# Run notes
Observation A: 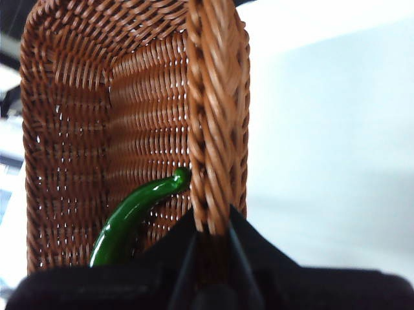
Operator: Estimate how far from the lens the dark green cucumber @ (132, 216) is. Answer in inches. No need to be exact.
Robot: 7 inches
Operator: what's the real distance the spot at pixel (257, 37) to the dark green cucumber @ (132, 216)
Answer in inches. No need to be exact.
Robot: 14 inches
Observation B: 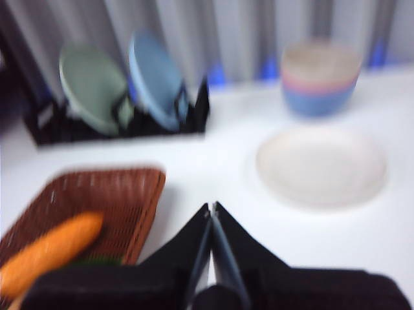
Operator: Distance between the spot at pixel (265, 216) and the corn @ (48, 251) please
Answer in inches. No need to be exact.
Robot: 11 inches
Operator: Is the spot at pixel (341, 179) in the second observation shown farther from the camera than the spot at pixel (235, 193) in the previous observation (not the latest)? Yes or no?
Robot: Yes
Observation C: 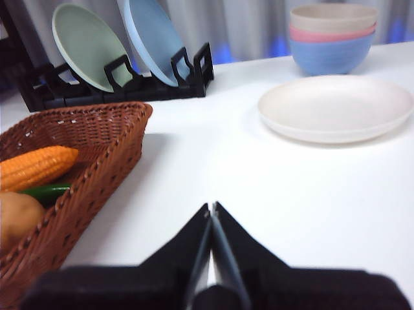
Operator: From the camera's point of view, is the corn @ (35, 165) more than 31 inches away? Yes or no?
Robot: No
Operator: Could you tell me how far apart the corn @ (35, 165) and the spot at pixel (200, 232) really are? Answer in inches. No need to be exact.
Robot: 12 inches
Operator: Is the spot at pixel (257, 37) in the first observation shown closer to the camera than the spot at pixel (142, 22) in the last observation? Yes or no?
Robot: Yes
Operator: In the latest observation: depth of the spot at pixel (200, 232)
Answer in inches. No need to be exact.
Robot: 4 inches
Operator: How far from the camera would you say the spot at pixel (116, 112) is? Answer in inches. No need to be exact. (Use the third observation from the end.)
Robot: 10 inches
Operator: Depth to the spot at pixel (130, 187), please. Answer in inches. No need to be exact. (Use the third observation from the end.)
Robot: 9 inches
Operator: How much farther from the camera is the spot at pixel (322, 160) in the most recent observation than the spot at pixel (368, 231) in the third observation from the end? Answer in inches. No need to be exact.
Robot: 3 inches
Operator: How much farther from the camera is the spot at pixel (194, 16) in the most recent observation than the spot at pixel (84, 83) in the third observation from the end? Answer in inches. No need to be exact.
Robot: 19 inches
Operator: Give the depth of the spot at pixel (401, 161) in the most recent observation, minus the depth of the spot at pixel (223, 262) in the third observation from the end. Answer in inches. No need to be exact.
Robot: 8 inches
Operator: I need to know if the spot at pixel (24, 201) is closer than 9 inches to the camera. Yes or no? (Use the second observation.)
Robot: No
